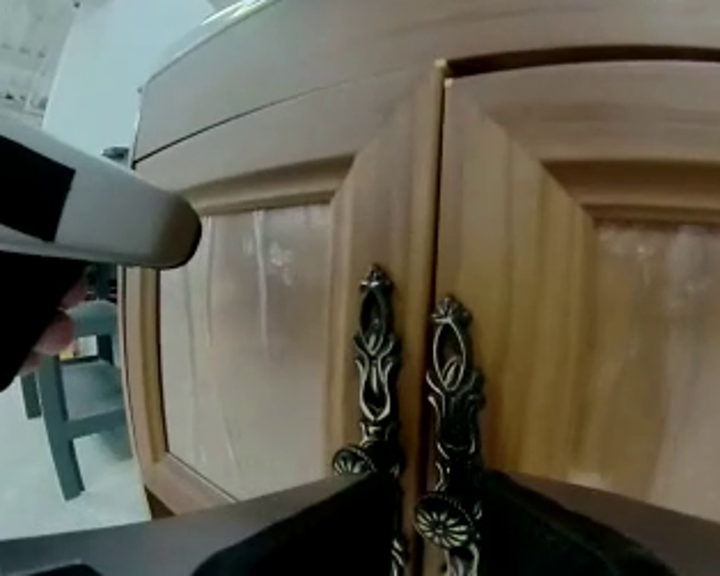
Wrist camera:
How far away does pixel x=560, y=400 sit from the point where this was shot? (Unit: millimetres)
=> 96 millimetres
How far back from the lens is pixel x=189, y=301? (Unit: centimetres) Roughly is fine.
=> 23 centimetres
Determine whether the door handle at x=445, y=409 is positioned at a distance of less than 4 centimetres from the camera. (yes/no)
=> No
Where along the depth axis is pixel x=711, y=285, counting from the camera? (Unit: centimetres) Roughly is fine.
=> 7 centimetres
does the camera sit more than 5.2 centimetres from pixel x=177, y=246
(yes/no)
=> Yes
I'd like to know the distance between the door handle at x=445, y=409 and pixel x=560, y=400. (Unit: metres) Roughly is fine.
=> 0.04 metres
